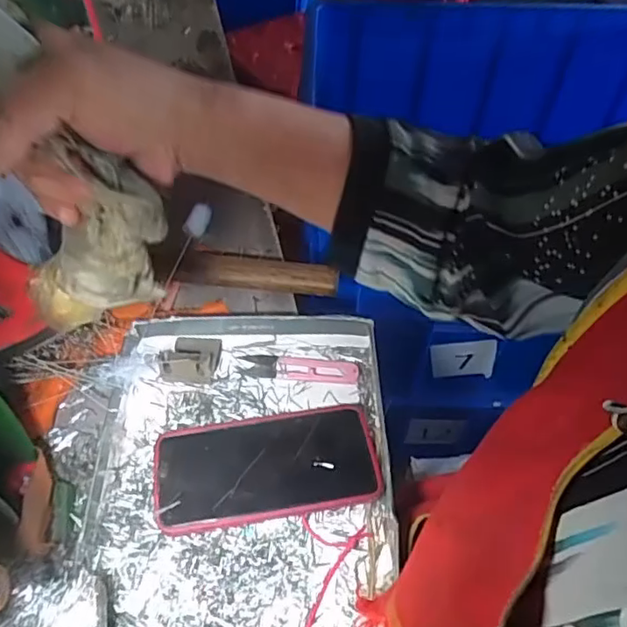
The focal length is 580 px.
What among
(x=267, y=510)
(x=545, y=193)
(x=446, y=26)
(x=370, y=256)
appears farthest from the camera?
(x=446, y=26)

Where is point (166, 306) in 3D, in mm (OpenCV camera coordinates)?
(-140, -6, 549)

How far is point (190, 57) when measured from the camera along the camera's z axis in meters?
0.82

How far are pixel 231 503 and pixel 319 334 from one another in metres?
0.17

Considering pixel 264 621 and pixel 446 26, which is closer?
pixel 264 621

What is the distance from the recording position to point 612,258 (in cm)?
27.4

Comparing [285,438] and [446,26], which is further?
[446,26]

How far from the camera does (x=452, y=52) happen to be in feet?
2.86

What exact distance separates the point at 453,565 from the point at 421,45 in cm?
78.9

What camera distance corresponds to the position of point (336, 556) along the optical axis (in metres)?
0.40

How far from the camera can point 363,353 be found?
1.671 ft

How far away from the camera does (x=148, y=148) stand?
26.9 centimetres

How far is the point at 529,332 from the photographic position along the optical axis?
0.38m

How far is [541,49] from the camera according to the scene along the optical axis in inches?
34.54

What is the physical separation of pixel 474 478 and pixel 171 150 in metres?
0.21

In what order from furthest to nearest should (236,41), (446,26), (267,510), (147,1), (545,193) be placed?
(236,41), (147,1), (446,26), (267,510), (545,193)

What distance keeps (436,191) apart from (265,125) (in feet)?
0.34

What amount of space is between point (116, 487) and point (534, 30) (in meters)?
0.84

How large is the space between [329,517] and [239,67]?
1025mm

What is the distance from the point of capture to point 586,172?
27.4cm

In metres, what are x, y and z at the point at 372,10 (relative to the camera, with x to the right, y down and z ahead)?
(0.086, -0.442, 0.837)

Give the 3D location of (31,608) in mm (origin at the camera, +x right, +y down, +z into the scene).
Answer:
(-152, 160, 311)

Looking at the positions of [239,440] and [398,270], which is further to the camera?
[239,440]
